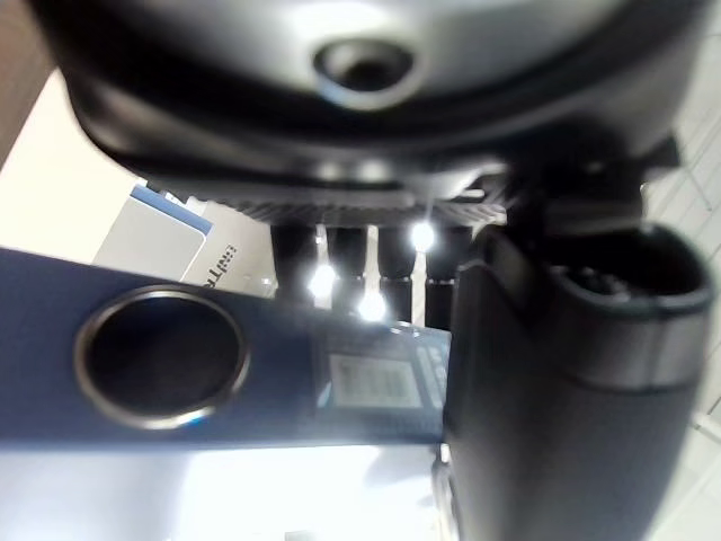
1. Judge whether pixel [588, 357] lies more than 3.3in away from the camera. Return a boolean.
False
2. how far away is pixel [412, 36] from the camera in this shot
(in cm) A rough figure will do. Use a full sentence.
Pixel [412, 36] lies at roughly 4cm from the camera.
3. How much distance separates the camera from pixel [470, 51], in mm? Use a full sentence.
Pixel [470, 51] lies at roughly 37mm from the camera.
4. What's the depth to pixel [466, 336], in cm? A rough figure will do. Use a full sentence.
The range from the camera to pixel [466, 336] is 6cm.
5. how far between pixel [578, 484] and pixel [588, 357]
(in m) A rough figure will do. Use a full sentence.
Measured point to point, pixel [578, 484] and pixel [588, 357] are 0.02m apart.
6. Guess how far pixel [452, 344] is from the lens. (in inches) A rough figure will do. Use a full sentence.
The distance between the lens and pixel [452, 344] is 3in.
